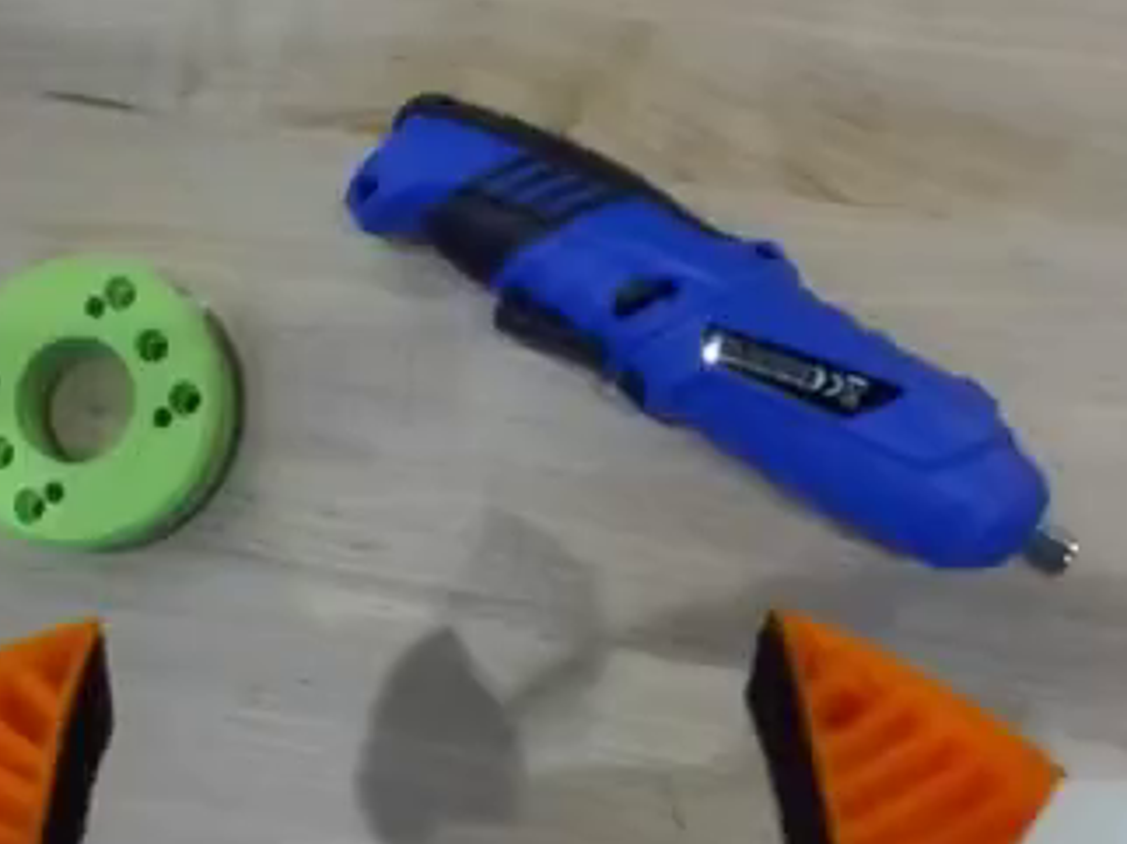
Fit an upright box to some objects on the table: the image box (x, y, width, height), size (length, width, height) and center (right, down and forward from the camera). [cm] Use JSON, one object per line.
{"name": "blue electric screwdriver", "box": [346, 95, 728, 479], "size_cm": [21.0, 5.2, 4.4], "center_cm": [3.9, -2.0, 36.4]}

